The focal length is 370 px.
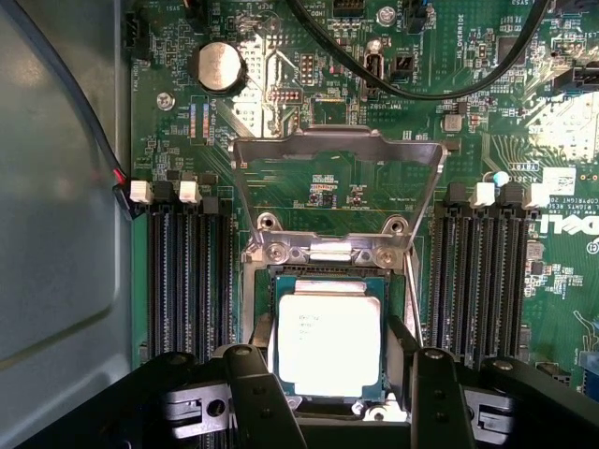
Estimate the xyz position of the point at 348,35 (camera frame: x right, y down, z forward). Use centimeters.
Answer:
(2.1, -8.2, 15.6)

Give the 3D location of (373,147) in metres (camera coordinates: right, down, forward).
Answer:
(0.021, -0.023, 0.103)

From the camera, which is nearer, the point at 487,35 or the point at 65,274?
the point at 65,274

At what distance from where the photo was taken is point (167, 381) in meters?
0.091

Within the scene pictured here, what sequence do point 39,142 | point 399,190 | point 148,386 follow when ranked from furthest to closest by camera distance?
point 399,190, point 39,142, point 148,386

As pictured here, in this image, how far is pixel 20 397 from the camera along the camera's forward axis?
0.369 ft

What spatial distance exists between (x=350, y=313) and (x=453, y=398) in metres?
0.072

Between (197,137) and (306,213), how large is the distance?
0.059 m

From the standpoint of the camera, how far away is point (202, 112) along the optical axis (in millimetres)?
162

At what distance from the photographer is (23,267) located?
11.2 centimetres

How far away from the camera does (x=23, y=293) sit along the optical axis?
0.367ft

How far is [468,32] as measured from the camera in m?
0.152

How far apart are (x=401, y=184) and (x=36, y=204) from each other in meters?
0.135

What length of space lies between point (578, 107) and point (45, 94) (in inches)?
7.91

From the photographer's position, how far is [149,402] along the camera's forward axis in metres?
0.084

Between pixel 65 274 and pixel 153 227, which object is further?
pixel 153 227

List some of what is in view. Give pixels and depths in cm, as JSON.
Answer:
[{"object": "socket", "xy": [327, 269], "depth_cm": 15.8}, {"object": "cpu", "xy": [329, 341], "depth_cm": 15.4}]

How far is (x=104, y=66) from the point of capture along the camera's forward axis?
0.148 metres
